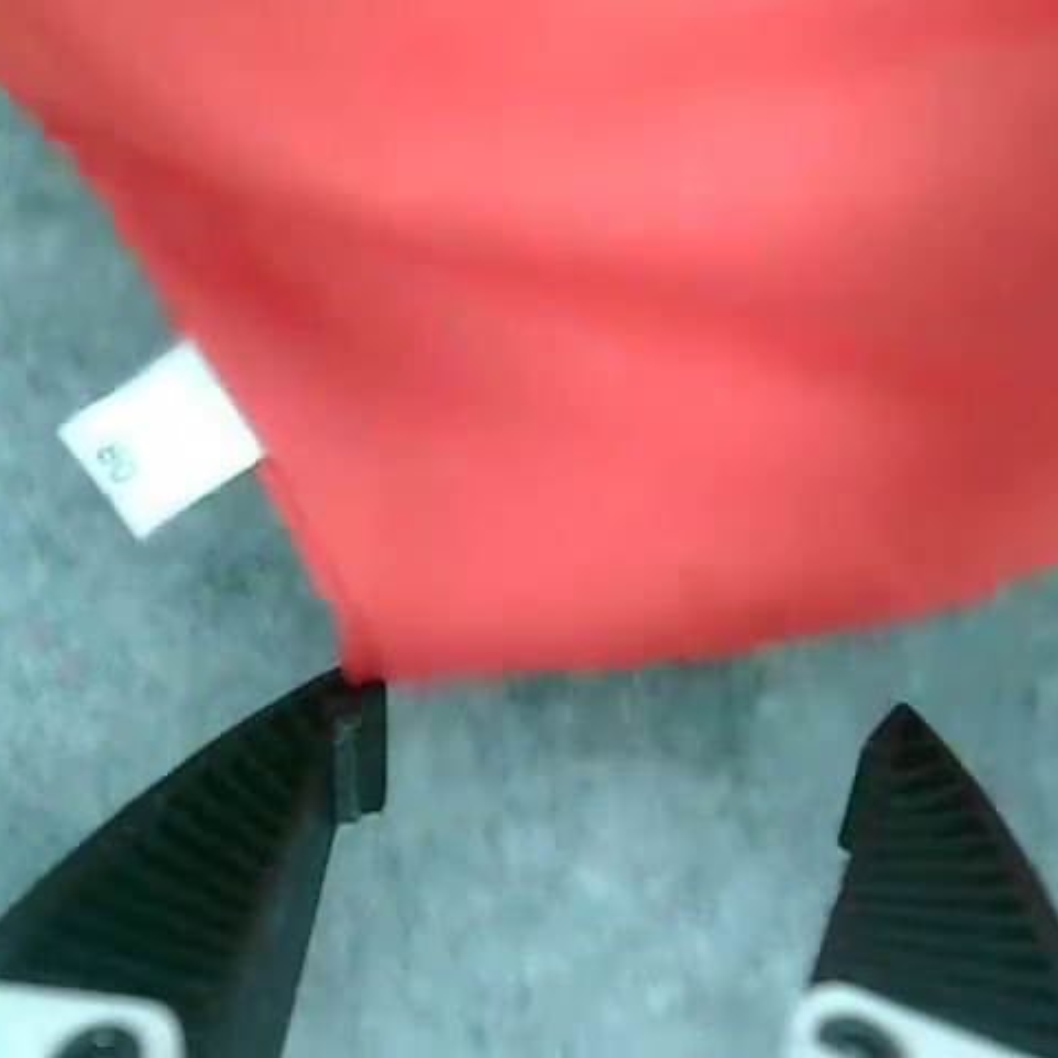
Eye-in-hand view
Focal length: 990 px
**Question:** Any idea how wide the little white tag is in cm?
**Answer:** 2.2 cm

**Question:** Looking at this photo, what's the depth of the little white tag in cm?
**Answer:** 13.4 cm

